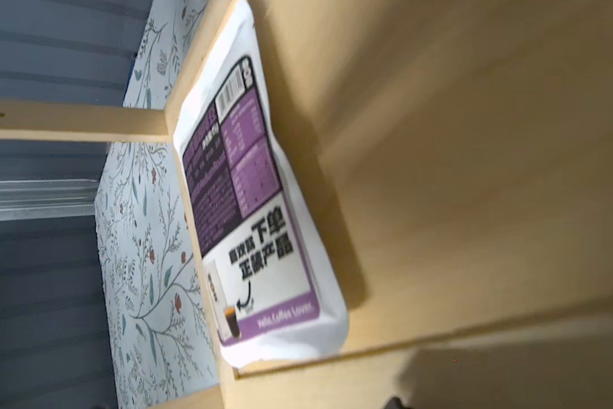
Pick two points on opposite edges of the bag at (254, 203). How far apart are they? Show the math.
Physical size ≈ 13.0 cm
Edge pixels: (217, 38), (290, 359)
Apparent size = √((290 − 217)² + (359 − 38)²) = 329 px
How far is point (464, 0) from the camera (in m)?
0.086
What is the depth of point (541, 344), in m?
0.074
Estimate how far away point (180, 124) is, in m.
0.215
